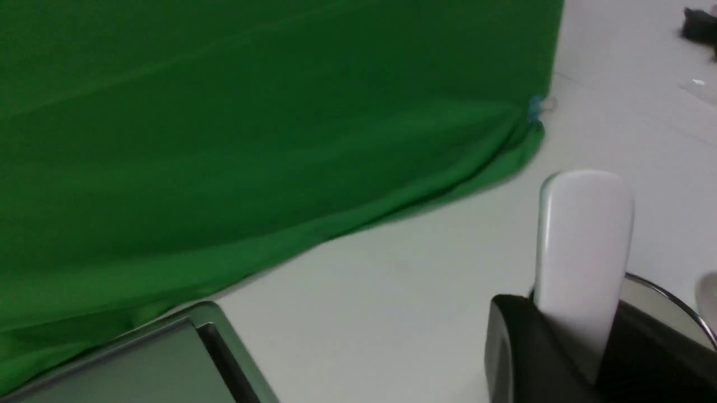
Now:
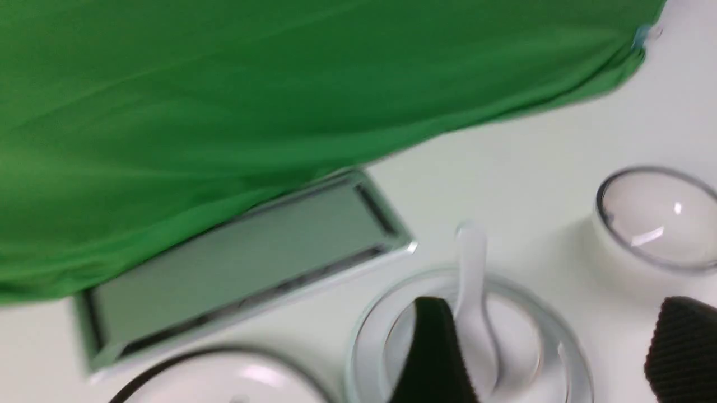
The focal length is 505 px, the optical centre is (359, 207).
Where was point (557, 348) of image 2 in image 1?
out of view
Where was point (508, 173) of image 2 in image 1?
[410, 283]
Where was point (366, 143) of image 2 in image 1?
[212, 265]
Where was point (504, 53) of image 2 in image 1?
[381, 135]
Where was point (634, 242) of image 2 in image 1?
hidden
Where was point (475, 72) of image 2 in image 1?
[348, 160]
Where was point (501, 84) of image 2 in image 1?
[385, 174]
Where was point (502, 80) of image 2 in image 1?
[386, 169]
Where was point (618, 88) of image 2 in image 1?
[522, 169]
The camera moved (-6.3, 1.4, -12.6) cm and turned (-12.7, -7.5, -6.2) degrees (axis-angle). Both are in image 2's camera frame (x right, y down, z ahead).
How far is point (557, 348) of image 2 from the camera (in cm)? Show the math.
Same point in image 1: out of view, so can't triangulate
Depth: about 39.4 cm
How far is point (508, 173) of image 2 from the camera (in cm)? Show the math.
Same point in image 1: (410, 283)
Lens distortion: small
Corrected for the turn = (410, 283) rotated by (12.7, 7.5, 6.2) degrees = (475, 180)
Disparity in x = 475 - 508 = -33 px
Pixels from centre = 475 - 359 = 116 px
Depth = (focal length * move right - pixels from centre * move ahead) / disparity = (505 * (-6.3) - 116 * (-12.6)) / (-33) = (-3181.5 - (-1461.6)) / (-33) = -1719.9 / (-33) = 52.1 cm
